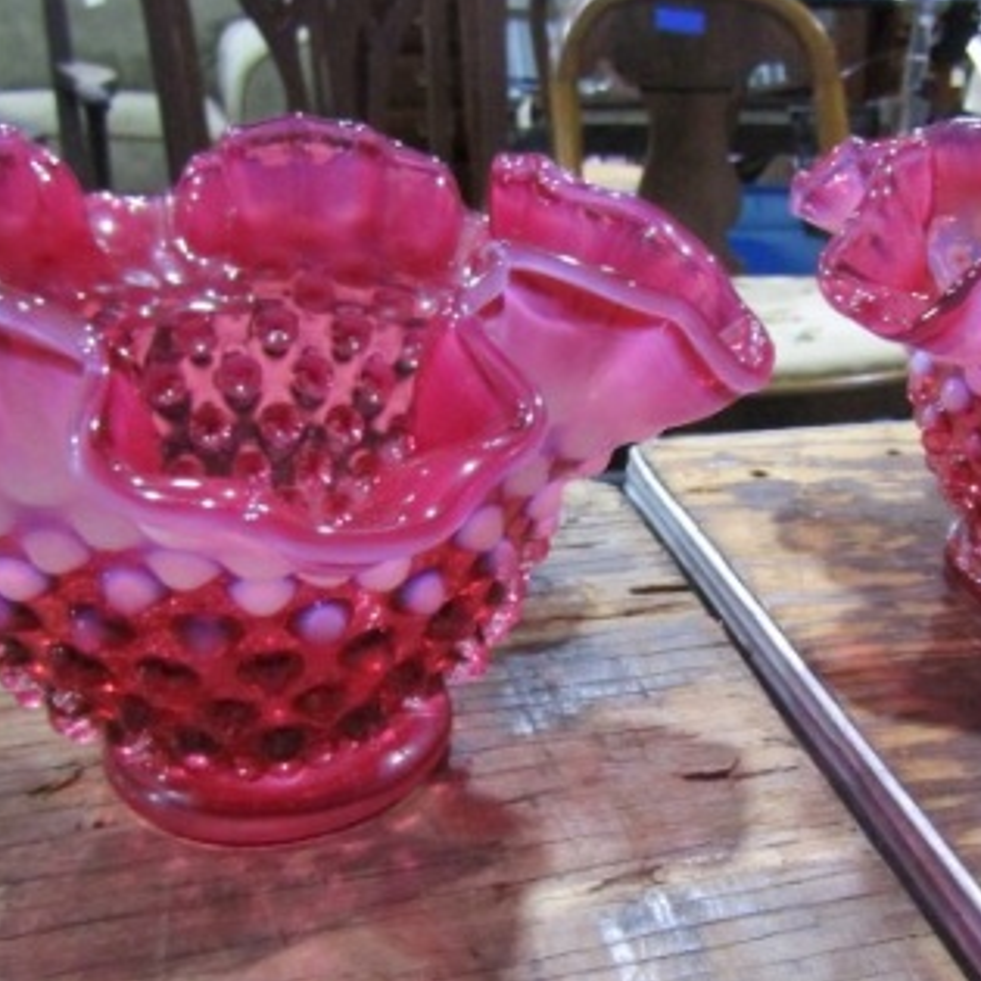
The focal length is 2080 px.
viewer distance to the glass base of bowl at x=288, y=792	42.1 centimeters.
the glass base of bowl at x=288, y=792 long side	6.5 centimeters.
